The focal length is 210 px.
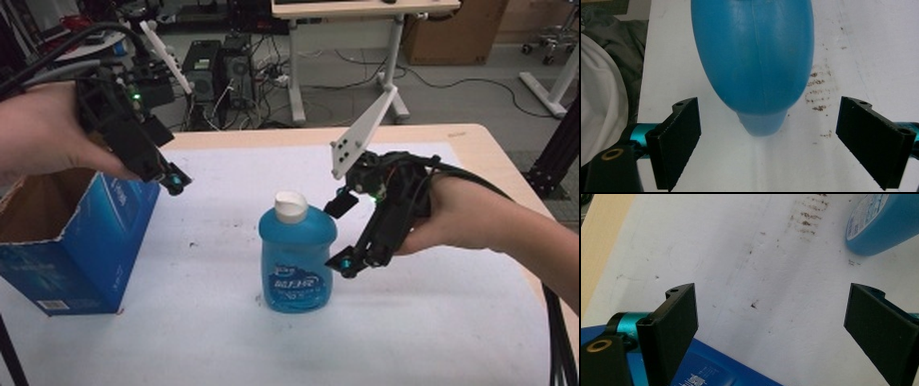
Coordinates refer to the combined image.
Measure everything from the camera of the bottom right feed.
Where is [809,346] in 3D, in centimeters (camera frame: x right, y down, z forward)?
(8.1, 7.8, 27.8)

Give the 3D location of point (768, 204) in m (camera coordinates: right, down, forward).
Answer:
(0.026, -0.120, 0.290)

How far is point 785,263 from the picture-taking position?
0.936 ft

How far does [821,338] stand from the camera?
0.906ft

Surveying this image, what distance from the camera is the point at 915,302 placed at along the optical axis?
25.8 cm

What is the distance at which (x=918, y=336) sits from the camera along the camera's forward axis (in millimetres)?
62

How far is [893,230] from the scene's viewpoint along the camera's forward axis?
6.94 inches

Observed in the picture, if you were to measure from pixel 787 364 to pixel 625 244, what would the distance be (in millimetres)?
308

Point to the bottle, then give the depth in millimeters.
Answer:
(894,216), 161 millimeters

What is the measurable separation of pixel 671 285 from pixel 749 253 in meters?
0.129

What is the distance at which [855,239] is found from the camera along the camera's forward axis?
0.238 metres

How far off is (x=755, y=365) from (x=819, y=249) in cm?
18.5

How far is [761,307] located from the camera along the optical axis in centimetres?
29.0

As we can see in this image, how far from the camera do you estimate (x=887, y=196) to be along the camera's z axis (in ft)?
0.534

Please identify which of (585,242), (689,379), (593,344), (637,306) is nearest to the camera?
(593,344)

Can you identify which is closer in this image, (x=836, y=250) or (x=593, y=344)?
(x=593, y=344)

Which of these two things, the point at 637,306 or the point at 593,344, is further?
the point at 637,306

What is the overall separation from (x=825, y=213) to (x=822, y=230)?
2.4 cm
